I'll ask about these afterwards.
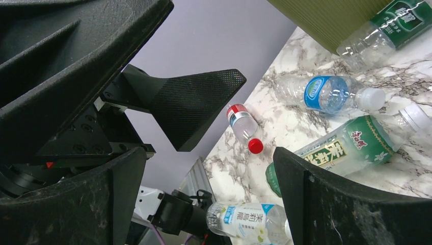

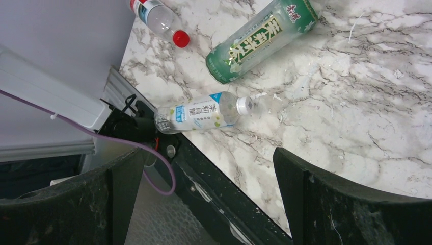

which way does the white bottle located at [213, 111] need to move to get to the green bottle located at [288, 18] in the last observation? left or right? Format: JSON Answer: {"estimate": "right"}
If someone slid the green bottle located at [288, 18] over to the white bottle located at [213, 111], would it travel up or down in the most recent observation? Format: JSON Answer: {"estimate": "down"}
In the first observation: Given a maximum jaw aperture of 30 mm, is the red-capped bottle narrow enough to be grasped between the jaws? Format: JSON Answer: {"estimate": false}
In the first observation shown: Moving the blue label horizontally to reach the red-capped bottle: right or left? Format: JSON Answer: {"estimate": "left"}
